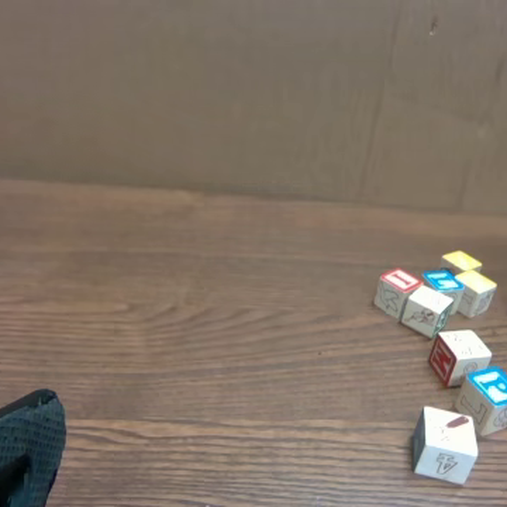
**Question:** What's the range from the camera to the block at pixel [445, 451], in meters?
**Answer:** 0.263 meters

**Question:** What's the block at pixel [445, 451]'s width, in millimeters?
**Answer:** 37 millimeters

